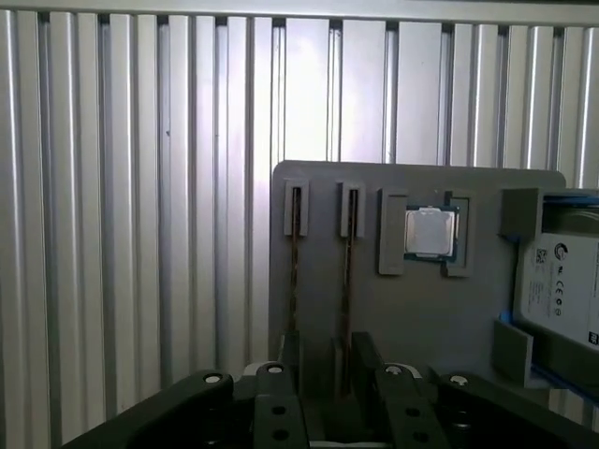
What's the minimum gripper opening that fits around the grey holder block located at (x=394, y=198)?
0.018 m
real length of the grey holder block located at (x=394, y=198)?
0.058 m
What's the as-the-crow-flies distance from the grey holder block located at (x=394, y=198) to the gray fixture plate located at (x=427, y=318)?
0.089 m
